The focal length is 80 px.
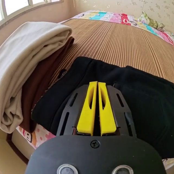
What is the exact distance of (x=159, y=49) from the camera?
0.337 meters

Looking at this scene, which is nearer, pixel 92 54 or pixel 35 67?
pixel 35 67

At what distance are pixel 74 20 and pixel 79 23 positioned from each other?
14.6cm

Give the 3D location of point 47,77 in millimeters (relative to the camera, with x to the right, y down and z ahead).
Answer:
(-123, -27, 222)

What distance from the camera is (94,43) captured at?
0.370 meters

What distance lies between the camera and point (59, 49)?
0.279 metres

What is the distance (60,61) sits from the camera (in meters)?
0.279

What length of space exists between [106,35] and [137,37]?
24.8 centimetres

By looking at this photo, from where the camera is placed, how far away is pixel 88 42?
1.235 ft

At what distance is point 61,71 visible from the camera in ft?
0.894

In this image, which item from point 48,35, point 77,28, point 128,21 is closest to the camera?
point 48,35

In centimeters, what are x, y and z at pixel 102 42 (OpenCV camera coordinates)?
(8.2, -24.9, 37.5)

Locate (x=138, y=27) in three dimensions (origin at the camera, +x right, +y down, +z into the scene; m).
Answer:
(0.563, -0.690, 0.565)

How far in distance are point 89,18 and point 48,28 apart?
77.4 cm

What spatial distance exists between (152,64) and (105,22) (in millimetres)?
676

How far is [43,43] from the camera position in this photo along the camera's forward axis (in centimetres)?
18.2

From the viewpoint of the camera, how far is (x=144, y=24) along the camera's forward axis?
0.709m

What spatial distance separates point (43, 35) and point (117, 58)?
11.53 inches

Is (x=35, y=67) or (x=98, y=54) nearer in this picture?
(x=35, y=67)

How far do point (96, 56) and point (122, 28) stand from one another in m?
0.512

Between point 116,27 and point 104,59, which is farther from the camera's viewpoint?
point 116,27

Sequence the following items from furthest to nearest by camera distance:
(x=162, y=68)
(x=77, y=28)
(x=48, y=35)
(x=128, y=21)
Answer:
(x=128, y=21)
(x=77, y=28)
(x=162, y=68)
(x=48, y=35)

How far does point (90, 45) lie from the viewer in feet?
1.191
